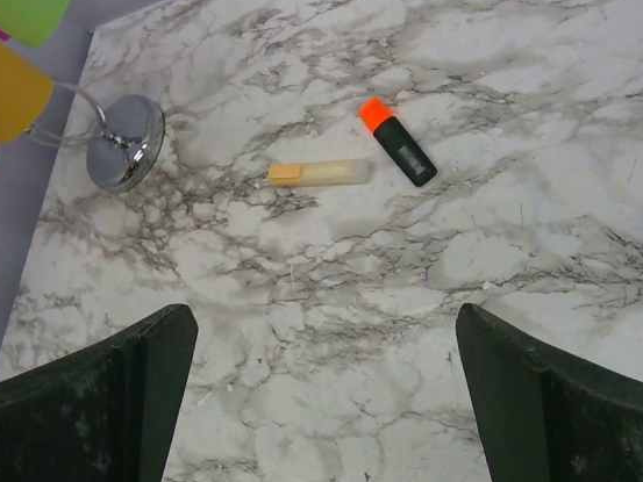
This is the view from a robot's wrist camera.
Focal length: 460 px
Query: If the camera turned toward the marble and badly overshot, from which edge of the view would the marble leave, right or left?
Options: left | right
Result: left
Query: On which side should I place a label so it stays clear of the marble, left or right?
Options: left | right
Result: left
